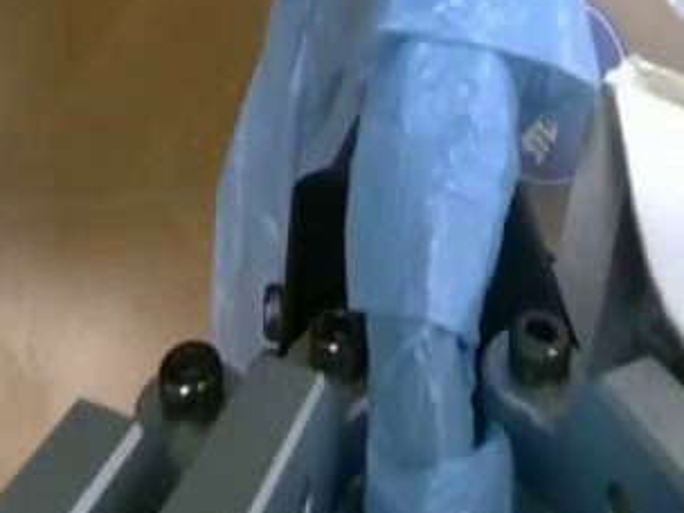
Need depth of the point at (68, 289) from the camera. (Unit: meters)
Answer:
Roughly 0.791 m.
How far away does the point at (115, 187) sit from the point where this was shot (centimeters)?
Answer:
Roughly 80.8 cm.
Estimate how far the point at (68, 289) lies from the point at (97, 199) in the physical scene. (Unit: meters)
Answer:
Roughly 0.079 m.
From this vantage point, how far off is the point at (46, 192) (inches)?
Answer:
Roughly 31.4 in.
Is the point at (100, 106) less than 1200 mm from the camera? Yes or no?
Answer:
Yes.
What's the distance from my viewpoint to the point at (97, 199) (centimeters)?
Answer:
Roughly 80.5 cm.
